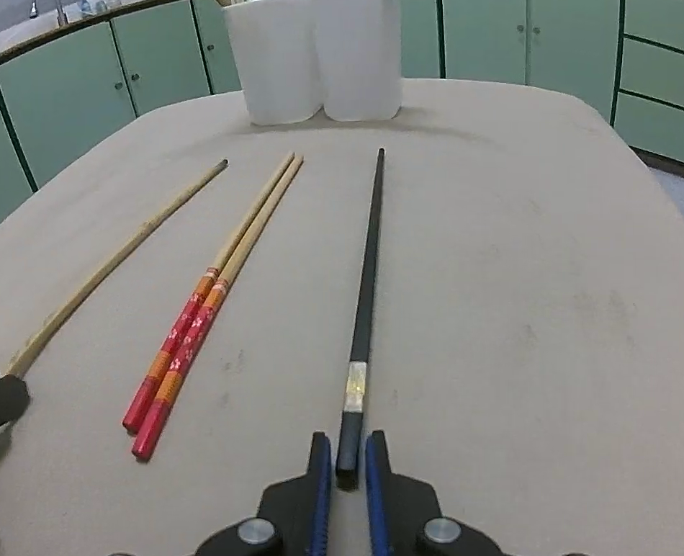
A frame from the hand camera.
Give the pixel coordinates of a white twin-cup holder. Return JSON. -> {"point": [315, 55]}
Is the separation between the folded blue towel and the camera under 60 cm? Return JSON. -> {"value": null}
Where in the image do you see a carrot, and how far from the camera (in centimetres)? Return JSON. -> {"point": null, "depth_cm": null}
